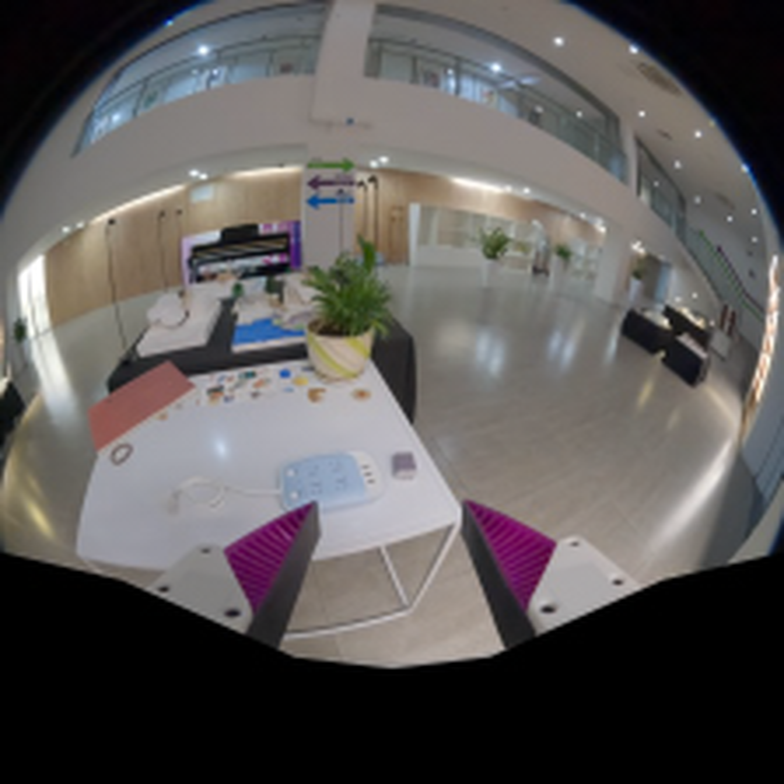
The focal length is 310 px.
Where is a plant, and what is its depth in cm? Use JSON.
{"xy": [351, 299], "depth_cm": 69.6}
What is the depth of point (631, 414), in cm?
224.3
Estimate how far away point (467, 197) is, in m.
5.350
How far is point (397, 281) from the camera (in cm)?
505.3
